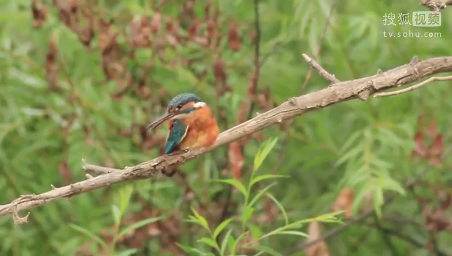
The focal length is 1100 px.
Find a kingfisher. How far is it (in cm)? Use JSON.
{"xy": [187, 126], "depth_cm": 138.9}
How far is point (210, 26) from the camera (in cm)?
204.6
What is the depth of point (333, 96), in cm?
134.7
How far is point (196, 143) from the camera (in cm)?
137.4
